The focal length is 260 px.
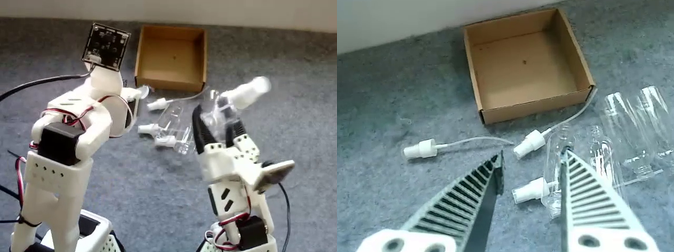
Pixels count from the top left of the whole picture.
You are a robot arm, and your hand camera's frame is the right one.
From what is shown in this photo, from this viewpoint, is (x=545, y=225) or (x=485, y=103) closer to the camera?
(x=545, y=225)

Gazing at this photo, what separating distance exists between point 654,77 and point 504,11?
0.272 metres

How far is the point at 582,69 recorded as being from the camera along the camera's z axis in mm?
357

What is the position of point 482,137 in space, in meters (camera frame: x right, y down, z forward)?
(-0.033, 0.016, 0.366)

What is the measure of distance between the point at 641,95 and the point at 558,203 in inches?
7.68

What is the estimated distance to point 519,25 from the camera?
417 mm

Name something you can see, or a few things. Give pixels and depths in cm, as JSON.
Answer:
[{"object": "bottles", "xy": [624, 127], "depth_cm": 35.1}, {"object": "cardboard box", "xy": [525, 69], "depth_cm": 40.8}]

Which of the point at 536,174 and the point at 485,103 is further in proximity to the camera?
the point at 485,103

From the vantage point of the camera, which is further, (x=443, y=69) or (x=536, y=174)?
(x=443, y=69)

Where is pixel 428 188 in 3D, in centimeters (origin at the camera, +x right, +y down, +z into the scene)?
(-9.8, 8.0, 34.0)

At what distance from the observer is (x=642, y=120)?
0.353m

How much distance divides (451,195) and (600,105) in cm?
31.4

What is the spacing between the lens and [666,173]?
1.049ft

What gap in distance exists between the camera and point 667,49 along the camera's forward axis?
0.401 meters

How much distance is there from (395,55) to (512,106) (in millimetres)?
245

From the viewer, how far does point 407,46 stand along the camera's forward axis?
1.499 ft

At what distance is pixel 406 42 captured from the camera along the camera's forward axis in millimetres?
462

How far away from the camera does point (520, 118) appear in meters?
0.372
